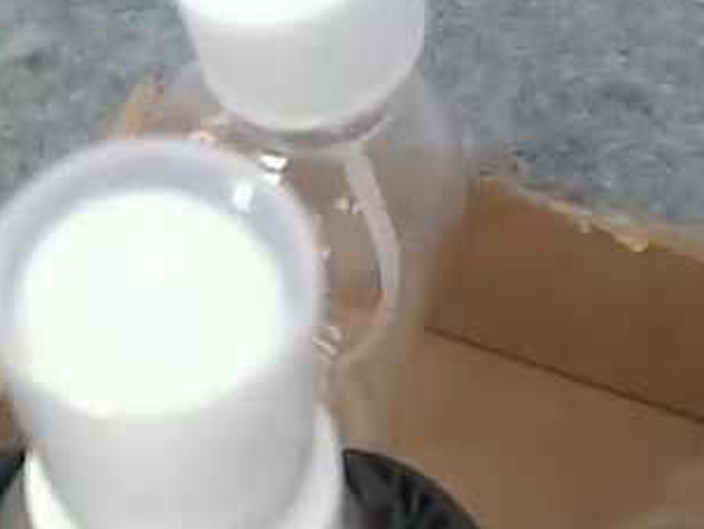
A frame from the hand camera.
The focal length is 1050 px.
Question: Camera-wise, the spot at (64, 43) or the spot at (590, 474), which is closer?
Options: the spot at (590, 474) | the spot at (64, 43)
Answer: the spot at (590, 474)

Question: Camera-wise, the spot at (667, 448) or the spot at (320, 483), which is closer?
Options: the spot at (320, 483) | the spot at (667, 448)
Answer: the spot at (320, 483)

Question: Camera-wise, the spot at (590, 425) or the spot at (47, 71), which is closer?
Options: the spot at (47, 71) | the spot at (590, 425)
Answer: the spot at (590, 425)

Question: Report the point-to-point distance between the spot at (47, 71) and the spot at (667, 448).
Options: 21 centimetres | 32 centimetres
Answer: 21 centimetres

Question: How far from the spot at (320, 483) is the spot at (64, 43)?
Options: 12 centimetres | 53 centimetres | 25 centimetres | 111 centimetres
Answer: 25 centimetres

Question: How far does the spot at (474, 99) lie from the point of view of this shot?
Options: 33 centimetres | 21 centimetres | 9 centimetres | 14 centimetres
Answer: 33 centimetres

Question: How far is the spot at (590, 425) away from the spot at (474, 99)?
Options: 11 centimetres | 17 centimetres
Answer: 11 centimetres

